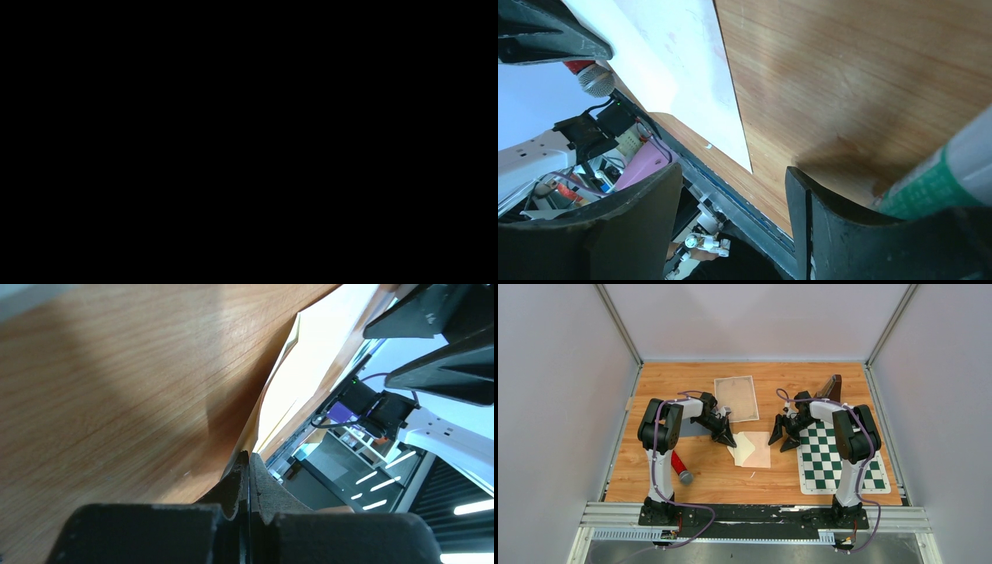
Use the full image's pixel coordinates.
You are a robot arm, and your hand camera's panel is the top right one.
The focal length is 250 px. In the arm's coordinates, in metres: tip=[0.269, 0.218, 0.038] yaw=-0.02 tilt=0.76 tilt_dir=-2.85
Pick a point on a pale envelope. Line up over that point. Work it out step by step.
Pale envelope: at (684, 75)
Spot straight below the gripper: (760, 140)
Error right in the image ≈ -0.068 m
Error up in the image ≈ 0.009 m
Image right, in the arm's axes = (cos(yaw), sin(yaw)) = (cos(-0.02), sin(-0.02)) = (1.000, -0.020)
Image up, in the arm's axes = (-sin(yaw), cos(yaw)) = (0.020, 1.000)
Move = error right × image right + error up × image up = -0.068 × (1.000, -0.020) + 0.009 × (0.020, 1.000) = (-0.068, 0.010) m
New position = tip + move = (0.269, 0.218) + (-0.068, 0.010) = (0.201, 0.228) m
Length of the move = √((-0.068)² + 0.010²) = 0.069 m
Already lined up (within 0.02 m)? 0.069 ≥ 0.02, so no
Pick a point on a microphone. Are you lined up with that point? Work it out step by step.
Microphone: at (594, 79)
Spot straight below the gripper: (760, 140)
Error right in the image ≈ -0.304 m
Error up in the image ≈ -0.153 m (measured in the arm's xy plane; from this camera angle, the point appears above the landing spot)
Image right, in the arm's axes = (cos(yaw), sin(yaw)) = (cos(-0.02), sin(-0.02)) = (1.000, -0.020)
Image up, in the arm's axes = (-sin(yaw), cos(yaw)) = (0.020, 1.000)
Move = error right × image right + error up × image up = -0.304 × (1.000, -0.020) + (-0.153) × (0.020, 1.000) = (-0.307, -0.147) m
New position = tip + move = (0.269, 0.218) + (-0.307, -0.147) = (-0.038, 0.071) m
Length of the move = √((-0.307)² + (-0.147)²) = 0.340 m
Lined up (within 0.02 m)? 0.340 ≥ 0.02, so no
